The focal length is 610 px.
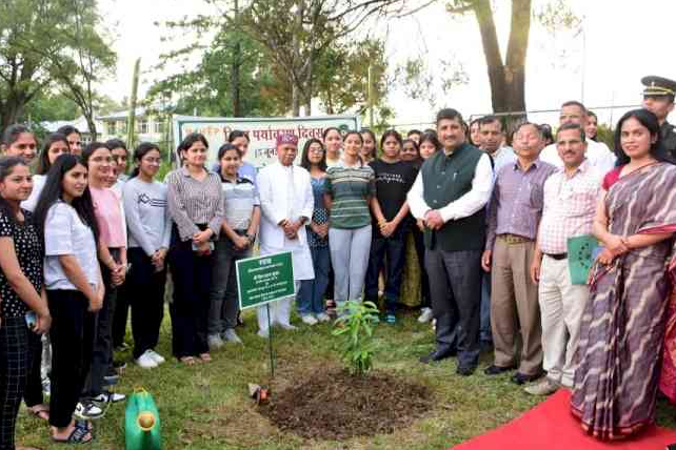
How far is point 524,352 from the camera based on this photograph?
462 cm

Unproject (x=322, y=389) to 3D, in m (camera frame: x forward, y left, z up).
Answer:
(4.44, 0.11, -1.20)

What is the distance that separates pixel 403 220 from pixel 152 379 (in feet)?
9.71

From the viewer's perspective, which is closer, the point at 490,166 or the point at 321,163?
the point at 490,166

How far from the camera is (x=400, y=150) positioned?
633cm

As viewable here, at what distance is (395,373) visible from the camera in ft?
16.0

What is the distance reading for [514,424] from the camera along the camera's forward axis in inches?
151

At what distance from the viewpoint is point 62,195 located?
3485 mm

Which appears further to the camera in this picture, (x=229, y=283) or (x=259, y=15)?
(x=259, y=15)

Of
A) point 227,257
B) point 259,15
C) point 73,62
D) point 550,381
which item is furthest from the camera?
point 73,62

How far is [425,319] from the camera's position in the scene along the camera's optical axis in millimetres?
6414

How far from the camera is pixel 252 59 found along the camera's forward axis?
22.6m

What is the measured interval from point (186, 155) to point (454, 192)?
2.23 meters

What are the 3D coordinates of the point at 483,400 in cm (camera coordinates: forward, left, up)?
(430, -102, -123)

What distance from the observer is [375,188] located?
6.29 meters

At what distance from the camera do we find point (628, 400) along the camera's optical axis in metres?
3.50

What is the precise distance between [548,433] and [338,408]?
134 cm

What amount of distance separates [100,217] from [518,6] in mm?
7899

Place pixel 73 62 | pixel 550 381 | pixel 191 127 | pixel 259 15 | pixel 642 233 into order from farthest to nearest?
pixel 73 62 > pixel 259 15 > pixel 191 127 > pixel 550 381 > pixel 642 233

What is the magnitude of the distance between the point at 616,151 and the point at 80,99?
21.9 metres

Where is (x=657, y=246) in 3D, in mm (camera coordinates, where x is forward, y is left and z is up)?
(3427, -1767, -119)

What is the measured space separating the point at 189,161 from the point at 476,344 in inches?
110

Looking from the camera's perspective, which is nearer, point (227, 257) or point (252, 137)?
point (227, 257)
